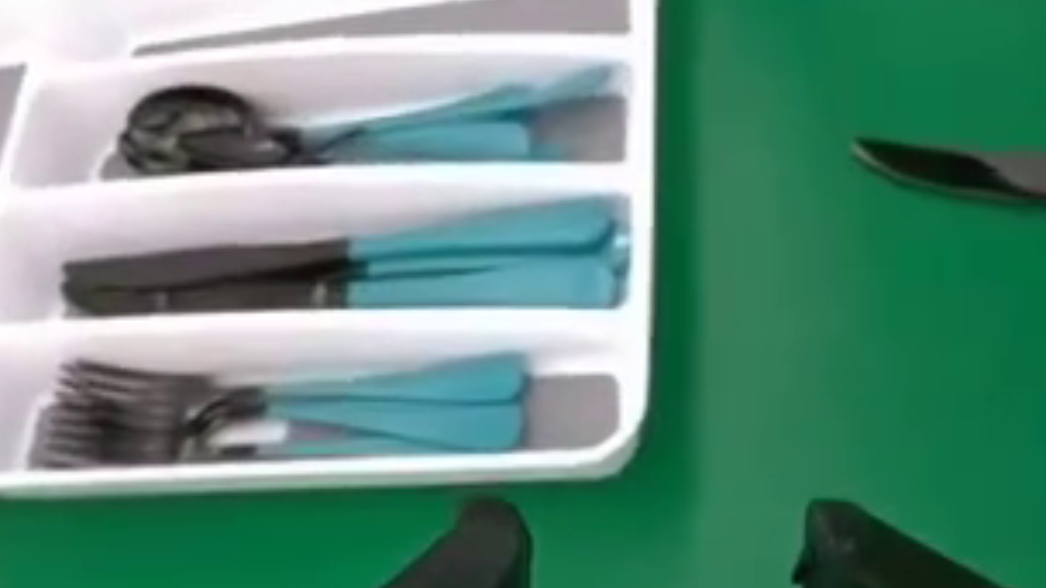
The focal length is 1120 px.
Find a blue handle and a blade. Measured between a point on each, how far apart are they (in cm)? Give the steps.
Blue handle: at (541, 228), depth ≈ 40.7 cm
Blade: at (999, 177), depth ≈ 38.6 cm
Offset across the image ≈ 16.0 cm
Depth offset = 40.7 - 38.6 = 2.1 cm
Total distance = √(offset across the image² + depth offset²) = √(16.0² + 2.1²) = 16.1 cm
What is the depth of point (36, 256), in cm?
44.8
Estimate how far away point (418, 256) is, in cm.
41.9
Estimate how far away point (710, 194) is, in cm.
41.2
